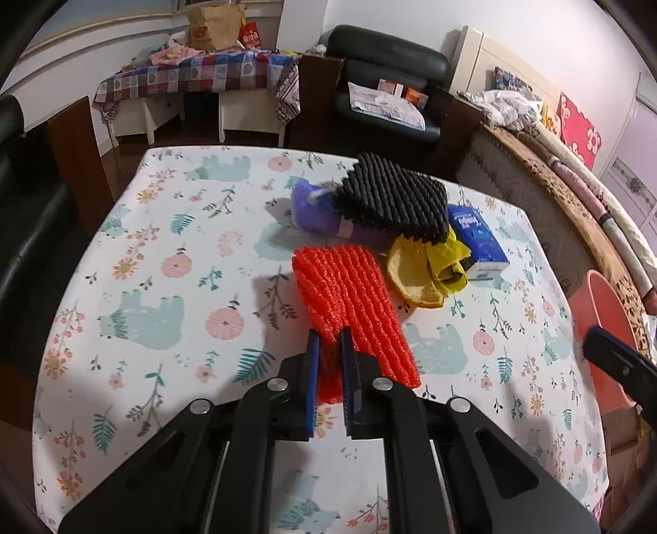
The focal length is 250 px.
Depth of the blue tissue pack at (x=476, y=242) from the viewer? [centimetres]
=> about 18.7 cm
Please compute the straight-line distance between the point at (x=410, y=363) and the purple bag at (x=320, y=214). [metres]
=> about 0.119 m
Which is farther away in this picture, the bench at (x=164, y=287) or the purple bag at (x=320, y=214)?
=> the purple bag
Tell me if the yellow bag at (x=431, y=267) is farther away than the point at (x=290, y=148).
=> no
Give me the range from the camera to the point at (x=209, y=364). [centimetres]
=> about 12.1 cm
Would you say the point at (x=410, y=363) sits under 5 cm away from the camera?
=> no
